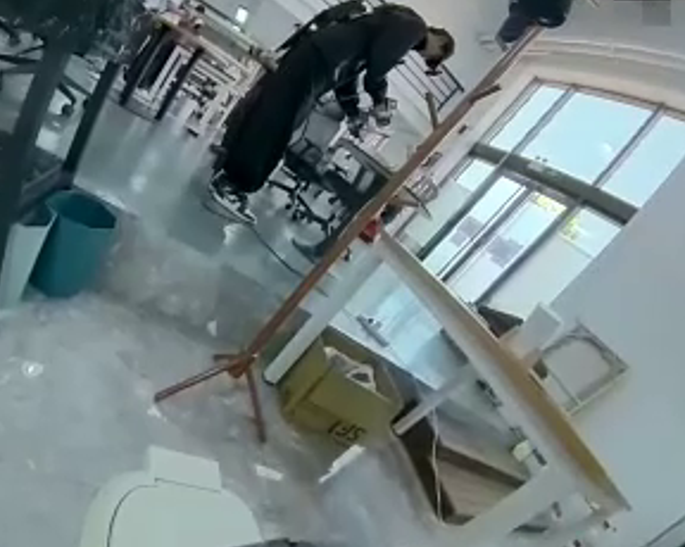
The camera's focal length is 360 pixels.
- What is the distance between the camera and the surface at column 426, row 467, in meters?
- 1.704 meters
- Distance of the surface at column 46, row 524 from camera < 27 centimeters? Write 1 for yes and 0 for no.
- 0
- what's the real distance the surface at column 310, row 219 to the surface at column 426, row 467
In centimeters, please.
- 246.3 centimeters
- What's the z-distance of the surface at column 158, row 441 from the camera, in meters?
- 0.804 meters
